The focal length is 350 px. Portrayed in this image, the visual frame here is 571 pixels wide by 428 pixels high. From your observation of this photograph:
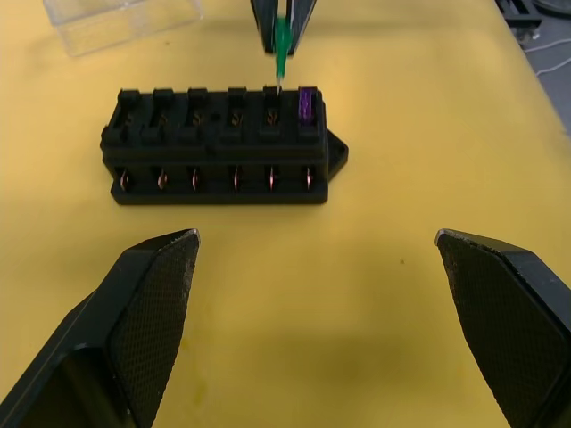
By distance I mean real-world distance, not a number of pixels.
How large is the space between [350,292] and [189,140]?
0.08m

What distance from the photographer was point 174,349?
8.3cm

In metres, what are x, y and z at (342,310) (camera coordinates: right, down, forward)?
(0.020, 0.036, 0.123)

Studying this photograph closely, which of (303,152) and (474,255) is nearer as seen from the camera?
(474,255)

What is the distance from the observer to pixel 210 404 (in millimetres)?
105

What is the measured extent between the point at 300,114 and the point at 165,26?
0.515 ft

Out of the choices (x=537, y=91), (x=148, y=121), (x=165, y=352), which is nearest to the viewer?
(x=165, y=352)

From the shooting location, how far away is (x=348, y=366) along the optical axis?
0.358 feet

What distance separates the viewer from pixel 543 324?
6.1 cm

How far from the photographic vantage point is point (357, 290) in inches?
5.04

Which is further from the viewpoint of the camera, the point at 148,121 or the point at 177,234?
the point at 148,121

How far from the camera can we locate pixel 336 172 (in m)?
0.16

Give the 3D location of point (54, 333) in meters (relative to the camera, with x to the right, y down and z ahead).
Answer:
(-0.040, 0.021, 0.059)

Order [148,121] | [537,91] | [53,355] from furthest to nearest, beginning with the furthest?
1. [537,91]
2. [148,121]
3. [53,355]

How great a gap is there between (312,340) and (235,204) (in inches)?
2.55

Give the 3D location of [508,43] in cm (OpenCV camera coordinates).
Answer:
(14.2, -10.5, 22.0)

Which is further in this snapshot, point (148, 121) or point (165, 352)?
point (148, 121)

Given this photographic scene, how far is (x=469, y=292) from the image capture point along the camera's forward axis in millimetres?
85

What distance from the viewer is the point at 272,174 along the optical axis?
5.61 inches

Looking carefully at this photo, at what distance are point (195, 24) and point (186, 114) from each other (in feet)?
0.42

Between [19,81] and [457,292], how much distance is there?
0.840 ft

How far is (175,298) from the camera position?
0.275 ft

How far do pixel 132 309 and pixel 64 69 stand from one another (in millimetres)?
215
